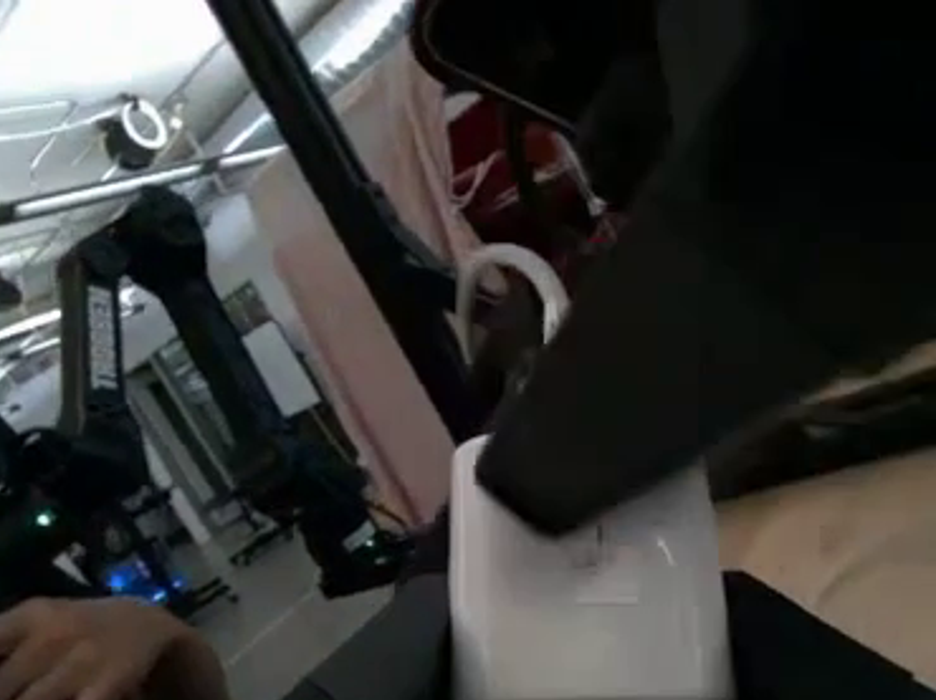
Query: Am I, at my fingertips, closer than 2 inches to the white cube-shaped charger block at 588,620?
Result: Yes.
